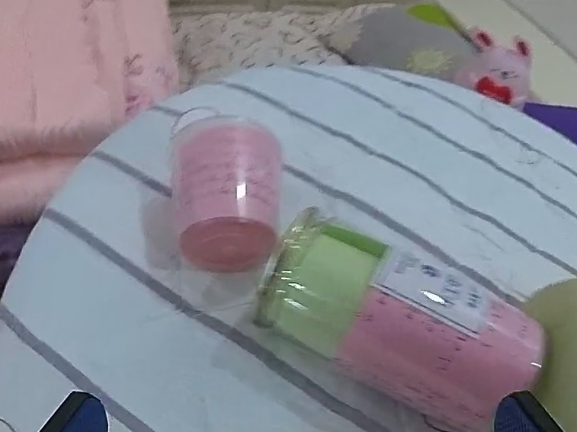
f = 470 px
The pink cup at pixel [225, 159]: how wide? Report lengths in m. About 0.058 metres.
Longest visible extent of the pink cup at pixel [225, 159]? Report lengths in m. About 0.086 metres.
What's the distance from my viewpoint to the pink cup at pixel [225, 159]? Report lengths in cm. About 24.2 centimetres.
